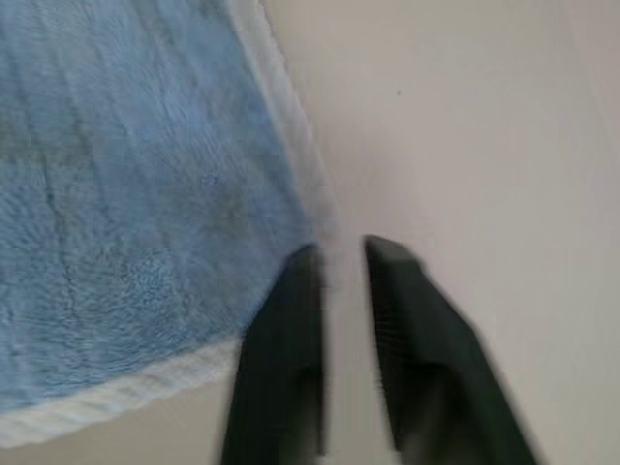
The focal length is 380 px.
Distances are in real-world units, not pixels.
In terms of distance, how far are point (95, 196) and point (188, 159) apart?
0.026 metres

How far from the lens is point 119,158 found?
0.105 metres

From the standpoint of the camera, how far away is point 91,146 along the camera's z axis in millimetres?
104

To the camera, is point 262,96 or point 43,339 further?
point 262,96

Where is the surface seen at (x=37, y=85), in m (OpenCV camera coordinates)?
(-0.074, -0.041, 0.105)

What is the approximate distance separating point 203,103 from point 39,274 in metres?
0.063

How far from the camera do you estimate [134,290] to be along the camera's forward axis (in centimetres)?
9.6

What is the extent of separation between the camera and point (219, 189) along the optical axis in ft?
0.356

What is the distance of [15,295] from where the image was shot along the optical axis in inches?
3.40

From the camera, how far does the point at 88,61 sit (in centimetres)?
10.9

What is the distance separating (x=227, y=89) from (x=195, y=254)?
51mm

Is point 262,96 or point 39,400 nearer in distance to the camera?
point 39,400

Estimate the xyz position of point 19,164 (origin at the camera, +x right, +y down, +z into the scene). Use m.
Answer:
(-0.073, -0.018, 0.097)

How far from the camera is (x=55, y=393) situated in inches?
3.36

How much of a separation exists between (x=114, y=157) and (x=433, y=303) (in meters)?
0.090

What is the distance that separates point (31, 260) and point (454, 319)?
0.095 meters

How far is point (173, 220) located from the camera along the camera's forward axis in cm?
10.4

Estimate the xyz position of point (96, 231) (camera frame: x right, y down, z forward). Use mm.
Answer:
(-54, 0, 97)

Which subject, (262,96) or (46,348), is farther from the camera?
(262,96)

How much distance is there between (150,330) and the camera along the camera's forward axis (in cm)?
9.5

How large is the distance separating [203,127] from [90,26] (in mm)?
46
